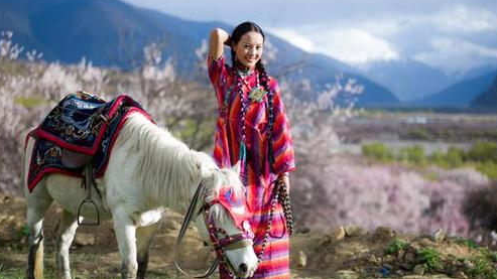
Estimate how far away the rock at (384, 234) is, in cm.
712.1
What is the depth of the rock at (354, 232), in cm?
740.0
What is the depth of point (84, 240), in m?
7.773
